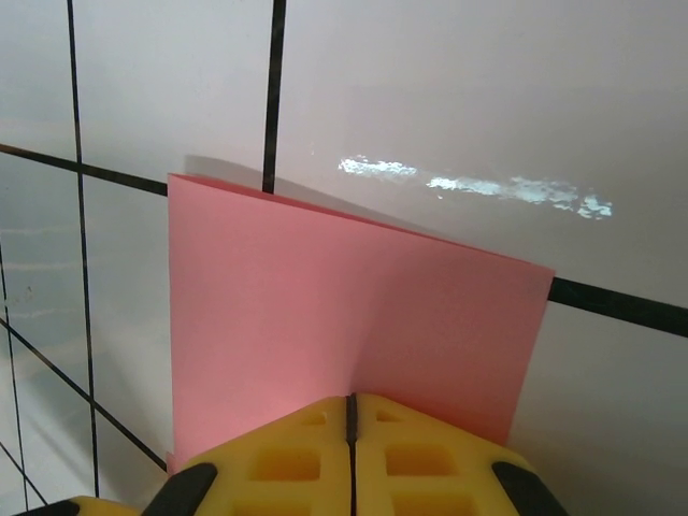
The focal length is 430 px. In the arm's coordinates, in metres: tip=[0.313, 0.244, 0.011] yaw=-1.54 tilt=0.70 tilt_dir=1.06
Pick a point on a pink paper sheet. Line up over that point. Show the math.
Pink paper sheet: at (304, 303)
Spot straight below the gripper: (359, 414)
Offset right in the picture ≈ -0.012 m
Offset up in the picture ≈ 0.024 m
Picture right, in the arm's axes = (cos(yaw), sin(yaw)) = (cos(-1.54), sin(-1.54)) = (0.031, -1.000)
Picture up, in the arm's axes = (-sin(yaw), cos(yaw)) = (1.000, 0.031)
Move = offset right * picture right + offset up * picture up = -0.012 * (0.031, -1.000) + 0.024 * (1.000, 0.031) = (0.024, 0.013) m
Target = tip + move = (0.313, 0.244) + (0.024, 0.013) = (0.337, 0.257) m
Distance to move = sqrt(0.024^2 + 0.013^2) = 0.027 m
Lined up before the move (within 0.02 m)? 0.027 >= 0.02, so no
